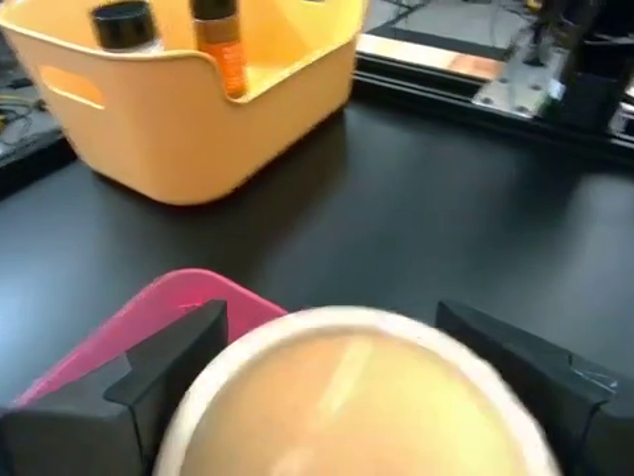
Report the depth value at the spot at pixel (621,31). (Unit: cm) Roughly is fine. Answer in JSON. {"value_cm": 31}
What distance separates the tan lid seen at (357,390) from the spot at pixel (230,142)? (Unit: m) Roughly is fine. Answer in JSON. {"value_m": 0.23}
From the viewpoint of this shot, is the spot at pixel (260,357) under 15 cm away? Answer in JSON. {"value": true}
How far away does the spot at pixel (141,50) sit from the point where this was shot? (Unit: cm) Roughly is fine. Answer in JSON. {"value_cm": 30}
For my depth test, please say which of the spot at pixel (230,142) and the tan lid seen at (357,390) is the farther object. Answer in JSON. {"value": "spot at pixel (230,142)"}
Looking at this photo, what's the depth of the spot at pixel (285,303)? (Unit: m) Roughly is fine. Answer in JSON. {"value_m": 0.25}
